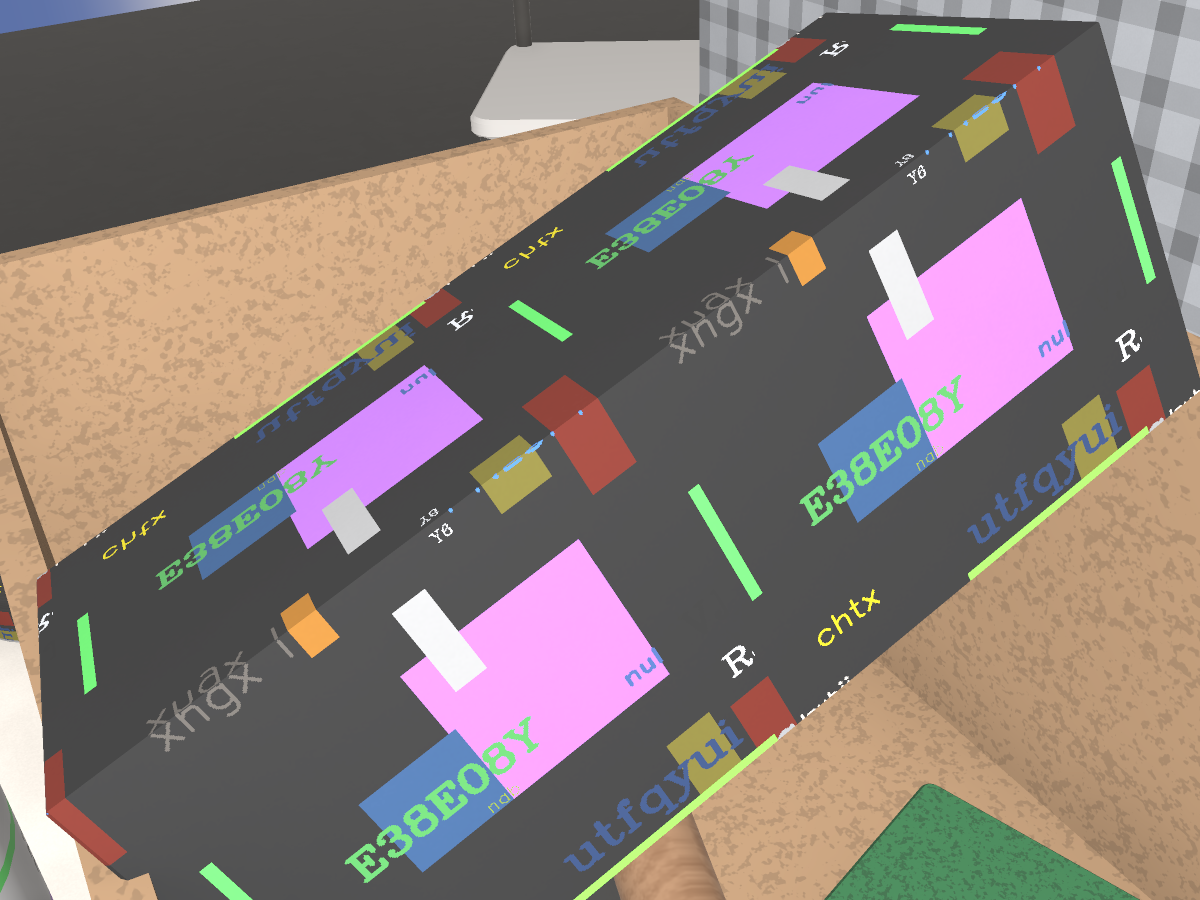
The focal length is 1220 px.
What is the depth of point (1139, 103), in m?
0.538
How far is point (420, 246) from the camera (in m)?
0.422
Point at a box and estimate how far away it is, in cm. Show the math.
Pixel: (626, 485)
Opposite edges: (118, 876), (1134, 148)
Apparent size = sqrt((1134 - 118)^2 + (876 - 148)^2) = 1250 px
True size ≈ 19.7 cm
Depth = focal length * true size / apparent size = 1220 * 19.7 / 1250 = 19.2 cm
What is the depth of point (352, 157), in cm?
302.9
